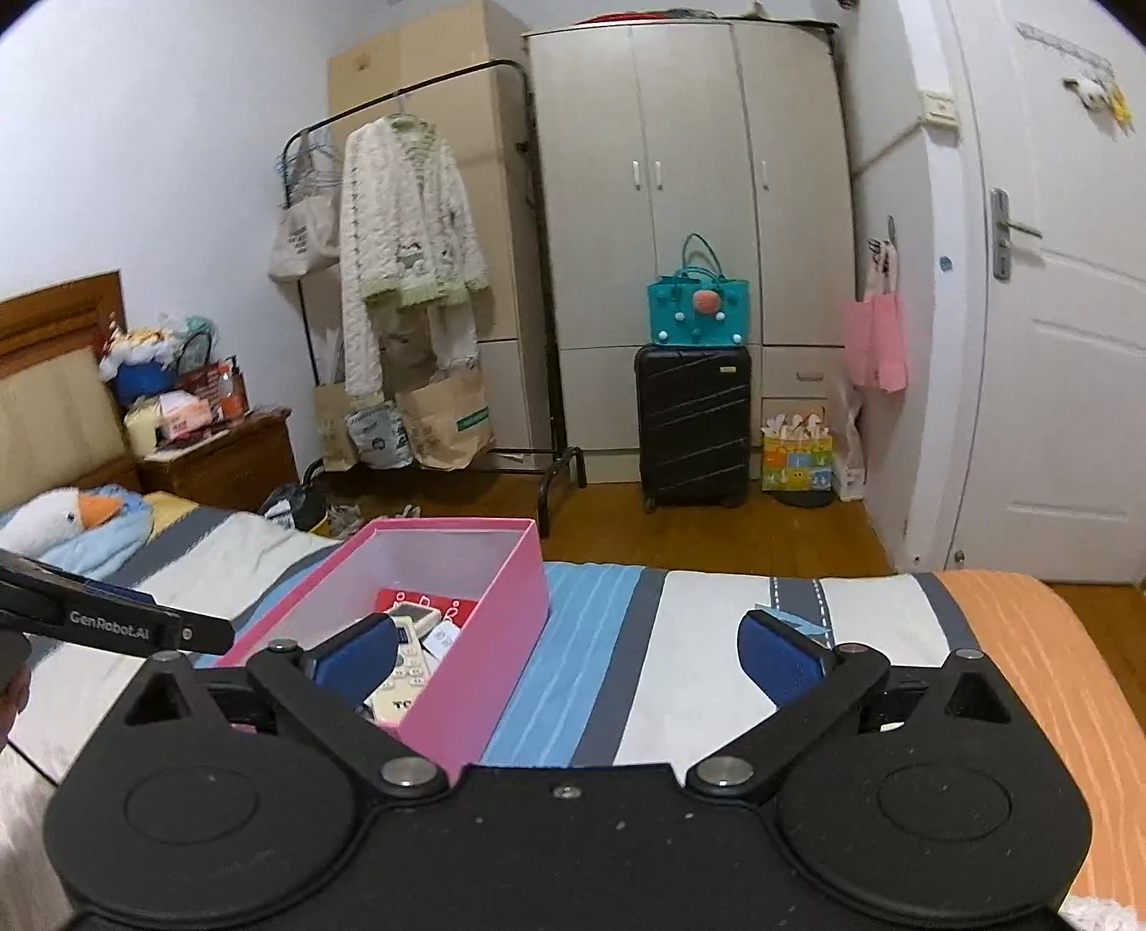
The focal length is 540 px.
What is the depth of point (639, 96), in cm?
137.3
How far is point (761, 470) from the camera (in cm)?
176.3
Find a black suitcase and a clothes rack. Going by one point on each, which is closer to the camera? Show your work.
Black suitcase: pixel (694, 395), depth ≈ 157.8 cm
Clothes rack: pixel (566, 457), depth ≈ 175.7 cm
Depths: 157.8 < 175.7
Closer: black suitcase
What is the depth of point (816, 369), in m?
1.654
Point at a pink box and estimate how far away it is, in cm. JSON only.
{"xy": [403, 548], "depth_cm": 58.8}
